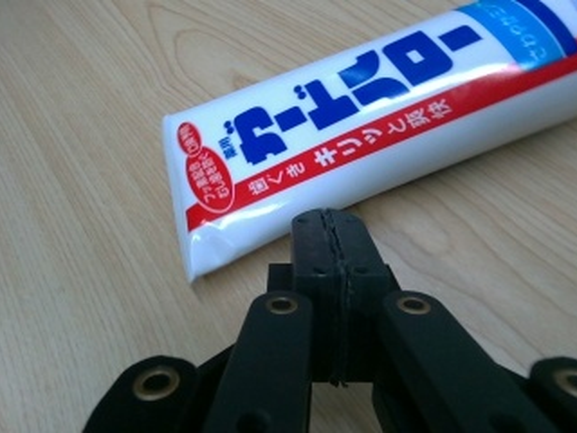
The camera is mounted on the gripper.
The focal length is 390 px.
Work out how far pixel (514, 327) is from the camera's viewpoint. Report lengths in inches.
Pixel (514, 327) appears at a camera distance of 3.9 inches.

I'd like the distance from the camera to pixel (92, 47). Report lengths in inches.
From the viewpoint of this photo, pixel (92, 47) is 7.0 inches away.

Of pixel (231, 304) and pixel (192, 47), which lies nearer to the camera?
Of pixel (192, 47) and pixel (231, 304), the one nearer the lens is pixel (231, 304).

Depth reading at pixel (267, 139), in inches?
Pixel (267, 139) lies at roughly 4.5 inches from the camera.

